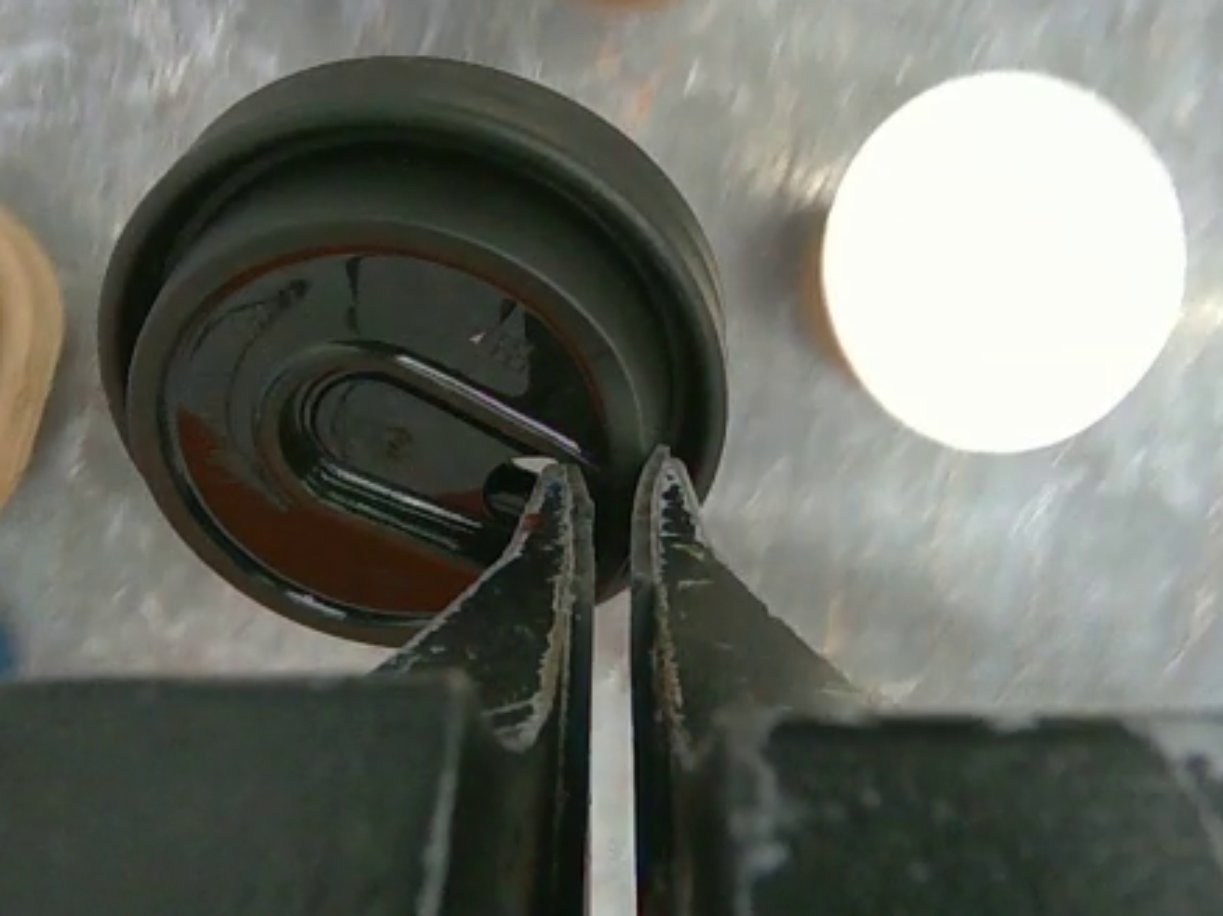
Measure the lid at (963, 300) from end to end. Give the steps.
True size ≈ 9.0 cm
Edges: (871, 393), (1135, 129)
Size in pixels = √((1135 − 871)² + (393 − 129)²) = 373 px
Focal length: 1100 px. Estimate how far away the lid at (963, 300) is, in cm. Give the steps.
Distance from the camera = focal length × true size / size in pixels = 1100 × 9.0 / 373 = 26.5 cm
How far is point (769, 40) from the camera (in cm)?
35.5
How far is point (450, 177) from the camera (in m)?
0.132
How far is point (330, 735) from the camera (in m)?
0.034
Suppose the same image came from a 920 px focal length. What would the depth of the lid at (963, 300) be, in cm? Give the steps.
Distance from the camera = focal length × true size / size in pixels = 920 × 9.0 / 373 = 22.2 cm
